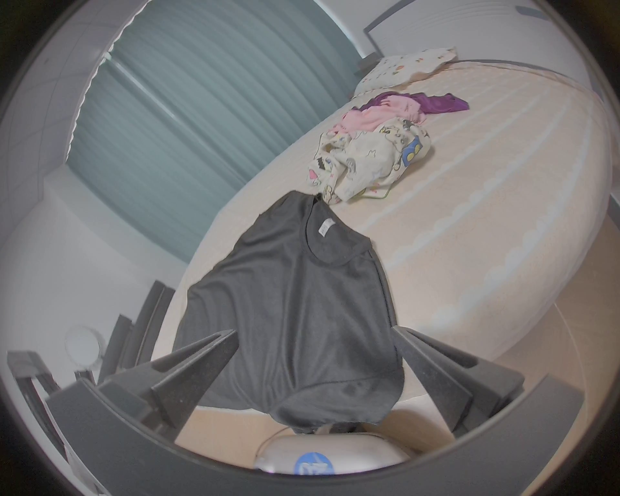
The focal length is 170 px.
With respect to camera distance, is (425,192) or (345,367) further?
(425,192)

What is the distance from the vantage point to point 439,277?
0.131m

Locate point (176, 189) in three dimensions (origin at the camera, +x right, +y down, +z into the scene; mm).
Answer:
(-1528, -667, 1539)

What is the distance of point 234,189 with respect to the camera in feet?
5.463

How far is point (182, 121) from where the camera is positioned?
3.593ft

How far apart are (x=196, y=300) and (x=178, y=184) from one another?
69.05 inches

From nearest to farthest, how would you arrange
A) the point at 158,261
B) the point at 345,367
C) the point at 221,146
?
the point at 345,367
the point at 221,146
the point at 158,261

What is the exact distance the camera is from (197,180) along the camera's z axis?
5.009 feet

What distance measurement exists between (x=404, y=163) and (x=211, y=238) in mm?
995

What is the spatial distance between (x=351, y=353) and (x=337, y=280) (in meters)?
0.083

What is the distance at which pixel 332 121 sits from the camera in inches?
32.41

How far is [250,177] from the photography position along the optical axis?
1613 millimetres

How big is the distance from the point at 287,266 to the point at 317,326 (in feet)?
0.399

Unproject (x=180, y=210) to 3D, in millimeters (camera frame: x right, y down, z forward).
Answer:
(-1581, -467, 1717)

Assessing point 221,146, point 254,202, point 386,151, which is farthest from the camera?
point 221,146

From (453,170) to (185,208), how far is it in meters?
2.328

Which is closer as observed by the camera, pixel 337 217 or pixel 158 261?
pixel 337 217

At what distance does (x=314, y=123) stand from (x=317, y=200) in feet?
4.913

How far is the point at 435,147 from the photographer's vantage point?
22.3 centimetres

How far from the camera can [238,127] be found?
49.97 inches

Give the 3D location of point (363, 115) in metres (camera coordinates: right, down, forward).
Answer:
(0.110, -0.273, 0.279)

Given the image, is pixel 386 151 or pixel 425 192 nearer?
pixel 425 192

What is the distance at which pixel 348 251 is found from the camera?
0.217m
